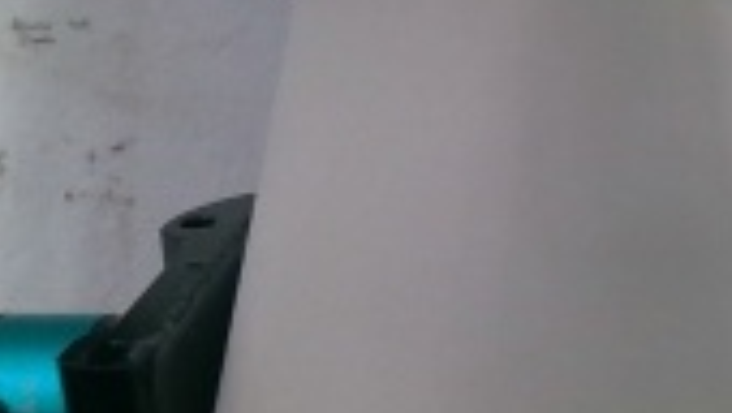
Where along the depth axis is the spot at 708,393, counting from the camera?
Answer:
2.4 inches.
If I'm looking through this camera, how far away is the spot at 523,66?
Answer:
2.8 inches.
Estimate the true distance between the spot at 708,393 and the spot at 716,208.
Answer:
0.5 inches.
